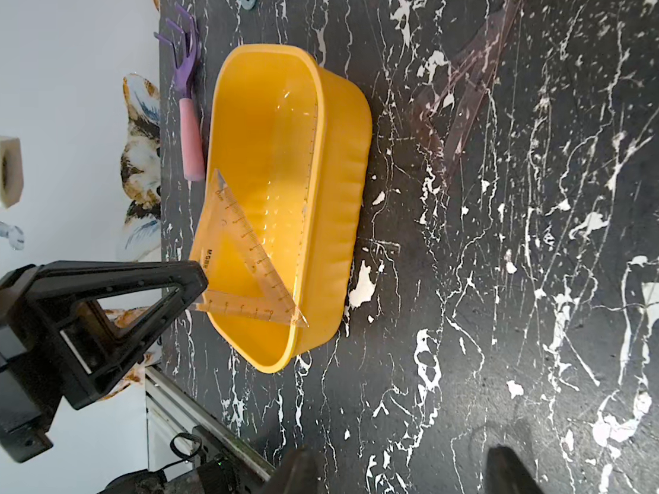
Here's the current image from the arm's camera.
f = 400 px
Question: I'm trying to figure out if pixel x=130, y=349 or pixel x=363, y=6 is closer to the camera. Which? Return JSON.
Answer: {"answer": "pixel x=130, y=349"}

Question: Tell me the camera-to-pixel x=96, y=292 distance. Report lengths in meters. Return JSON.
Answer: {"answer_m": 0.261}

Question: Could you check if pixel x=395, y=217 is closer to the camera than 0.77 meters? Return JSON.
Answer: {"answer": true}

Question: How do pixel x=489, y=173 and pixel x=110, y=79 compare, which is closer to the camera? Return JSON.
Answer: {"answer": "pixel x=489, y=173"}

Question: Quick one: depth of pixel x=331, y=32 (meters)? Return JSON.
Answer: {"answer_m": 0.375}

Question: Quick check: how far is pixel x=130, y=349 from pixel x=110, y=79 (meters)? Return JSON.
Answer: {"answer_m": 0.593}

